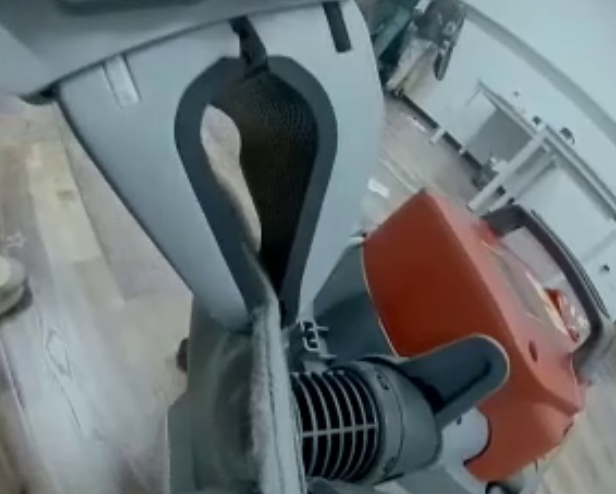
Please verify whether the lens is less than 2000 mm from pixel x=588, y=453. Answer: yes
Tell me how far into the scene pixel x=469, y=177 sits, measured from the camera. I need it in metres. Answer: 3.235 m
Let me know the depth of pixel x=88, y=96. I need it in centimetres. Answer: 8.1 cm
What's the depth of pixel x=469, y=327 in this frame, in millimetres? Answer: 165 mm
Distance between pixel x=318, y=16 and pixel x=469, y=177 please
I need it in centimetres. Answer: 358.9 cm
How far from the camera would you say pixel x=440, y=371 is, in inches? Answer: 5.5 in
